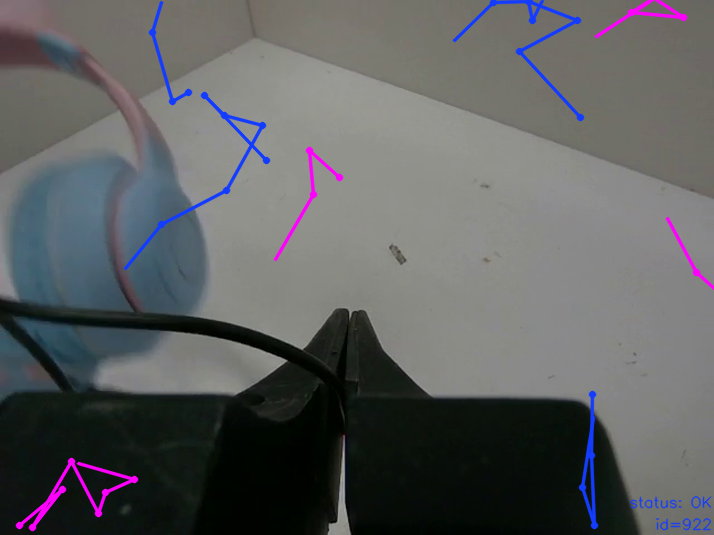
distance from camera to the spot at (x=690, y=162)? 21.8in
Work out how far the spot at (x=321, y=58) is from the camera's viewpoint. 31.8in
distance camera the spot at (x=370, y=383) 3.3in
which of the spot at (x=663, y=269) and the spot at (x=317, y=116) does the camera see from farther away the spot at (x=317, y=116)
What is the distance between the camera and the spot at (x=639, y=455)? 14.3in
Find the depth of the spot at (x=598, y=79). 21.8in
